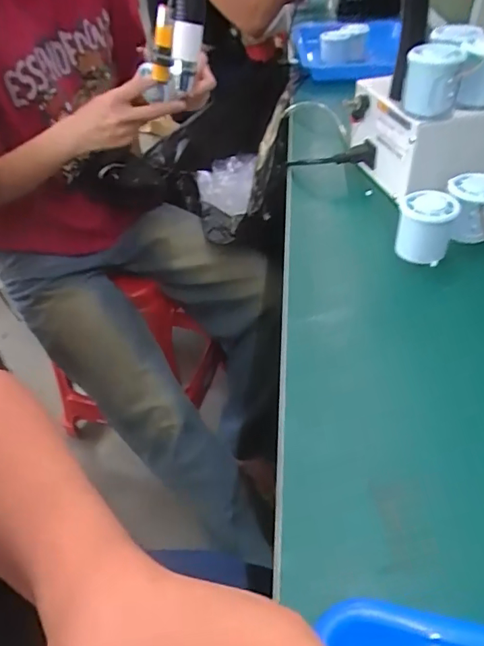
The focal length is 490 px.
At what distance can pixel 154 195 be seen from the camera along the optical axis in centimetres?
97.4

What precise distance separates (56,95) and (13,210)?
0.629 ft

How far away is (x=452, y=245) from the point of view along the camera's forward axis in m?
0.527

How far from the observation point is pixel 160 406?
847 mm

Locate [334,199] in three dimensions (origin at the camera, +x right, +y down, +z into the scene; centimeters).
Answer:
(12.3, -16.5, 65.9)

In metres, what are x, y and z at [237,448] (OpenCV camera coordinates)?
(-0.010, 0.274, 1.073)

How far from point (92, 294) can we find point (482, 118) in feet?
1.989

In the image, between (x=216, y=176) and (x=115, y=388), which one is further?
(x=216, y=176)

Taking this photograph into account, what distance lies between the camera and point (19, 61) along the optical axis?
0.655 m

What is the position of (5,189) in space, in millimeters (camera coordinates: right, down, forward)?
(-360, -203, 747)

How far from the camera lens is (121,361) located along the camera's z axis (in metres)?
0.854

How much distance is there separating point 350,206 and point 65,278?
0.485 m

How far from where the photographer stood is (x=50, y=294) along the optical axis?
2.679 feet

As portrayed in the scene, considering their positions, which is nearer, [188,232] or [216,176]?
[188,232]

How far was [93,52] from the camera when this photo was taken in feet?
2.577

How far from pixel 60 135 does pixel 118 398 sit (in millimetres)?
457

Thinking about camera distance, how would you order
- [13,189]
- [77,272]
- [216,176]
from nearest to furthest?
[13,189]
[77,272]
[216,176]

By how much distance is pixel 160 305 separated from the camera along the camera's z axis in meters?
0.946

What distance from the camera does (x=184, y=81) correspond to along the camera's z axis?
1.775ft

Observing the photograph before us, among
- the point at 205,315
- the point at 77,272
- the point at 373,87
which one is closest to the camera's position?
the point at 373,87

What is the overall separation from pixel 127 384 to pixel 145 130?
1732 mm

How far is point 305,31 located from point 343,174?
0.857m

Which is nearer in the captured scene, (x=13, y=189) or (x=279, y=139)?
(x=13, y=189)
